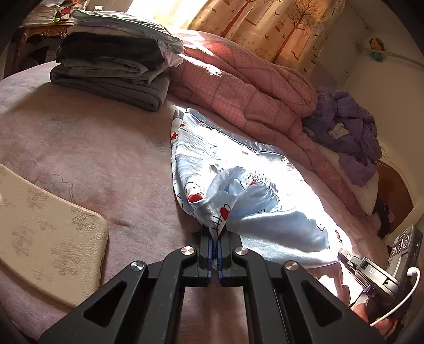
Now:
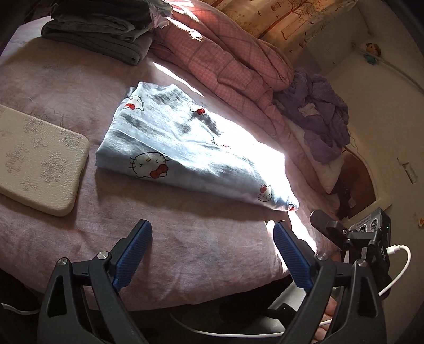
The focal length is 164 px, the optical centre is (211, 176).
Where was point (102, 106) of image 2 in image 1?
[119, 170]
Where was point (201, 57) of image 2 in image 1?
[223, 94]
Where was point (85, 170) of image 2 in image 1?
[106, 258]
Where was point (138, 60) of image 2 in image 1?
[158, 105]
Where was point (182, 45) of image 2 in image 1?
[201, 83]
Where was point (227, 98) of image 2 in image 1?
[257, 135]
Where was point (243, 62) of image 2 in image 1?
[266, 93]
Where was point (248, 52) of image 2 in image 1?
[270, 81]
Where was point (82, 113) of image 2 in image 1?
[96, 181]
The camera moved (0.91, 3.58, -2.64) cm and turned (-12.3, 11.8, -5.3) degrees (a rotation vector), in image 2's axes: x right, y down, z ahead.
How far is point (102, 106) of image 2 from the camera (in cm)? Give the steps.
Match in image 1: (119, 170)
Lens distortion: too large to triangulate
Estimated depth ≈ 14.2 cm
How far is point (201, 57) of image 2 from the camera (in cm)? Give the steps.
Match in image 1: (223, 94)
Lens distortion: too large to triangulate
Estimated depth ≈ 38.7 cm
